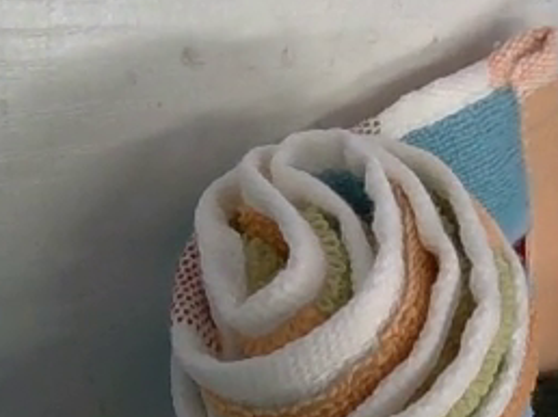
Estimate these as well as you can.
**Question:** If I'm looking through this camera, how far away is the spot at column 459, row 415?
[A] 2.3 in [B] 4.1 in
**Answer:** [B] 4.1 in

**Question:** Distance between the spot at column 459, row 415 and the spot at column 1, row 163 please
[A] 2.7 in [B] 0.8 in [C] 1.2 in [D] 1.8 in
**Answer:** [A] 2.7 in

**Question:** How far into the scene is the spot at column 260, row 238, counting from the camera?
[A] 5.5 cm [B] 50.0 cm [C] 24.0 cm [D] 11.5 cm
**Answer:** [D] 11.5 cm

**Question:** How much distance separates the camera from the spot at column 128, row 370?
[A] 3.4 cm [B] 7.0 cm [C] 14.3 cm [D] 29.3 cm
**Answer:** [C] 14.3 cm

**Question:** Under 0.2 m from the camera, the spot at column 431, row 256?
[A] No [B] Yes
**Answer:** [B] Yes

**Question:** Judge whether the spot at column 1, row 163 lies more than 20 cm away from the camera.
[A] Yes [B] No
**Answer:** [B] No

